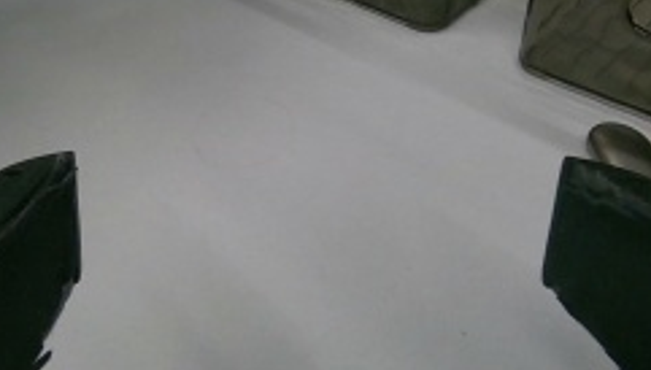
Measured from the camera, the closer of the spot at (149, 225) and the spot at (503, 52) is the spot at (149, 225).
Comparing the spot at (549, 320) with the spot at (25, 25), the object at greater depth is the spot at (25, 25).
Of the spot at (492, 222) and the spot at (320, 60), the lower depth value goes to the spot at (492, 222).
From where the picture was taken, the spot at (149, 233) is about 19 cm away.
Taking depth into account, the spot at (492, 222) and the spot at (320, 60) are 10 cm apart.
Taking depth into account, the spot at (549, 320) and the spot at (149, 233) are 12 cm apart.
